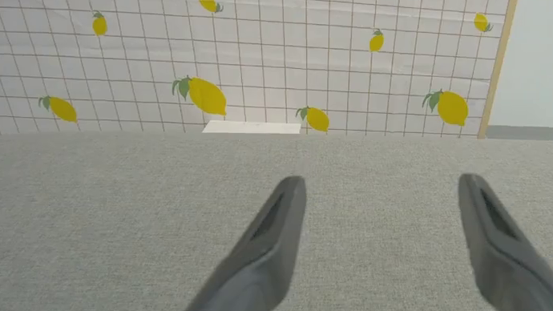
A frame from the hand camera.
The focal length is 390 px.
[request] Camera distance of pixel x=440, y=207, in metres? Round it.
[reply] The camera is 0.31m from pixel x=440, y=207.
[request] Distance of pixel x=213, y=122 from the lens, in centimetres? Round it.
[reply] Approximately 103cm.
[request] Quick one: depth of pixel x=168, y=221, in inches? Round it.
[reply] It's 13in away.
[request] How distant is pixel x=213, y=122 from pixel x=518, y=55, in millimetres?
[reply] Looks like 839mm.
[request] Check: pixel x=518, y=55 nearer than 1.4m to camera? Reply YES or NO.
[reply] YES.
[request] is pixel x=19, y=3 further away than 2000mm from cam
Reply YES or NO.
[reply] NO.
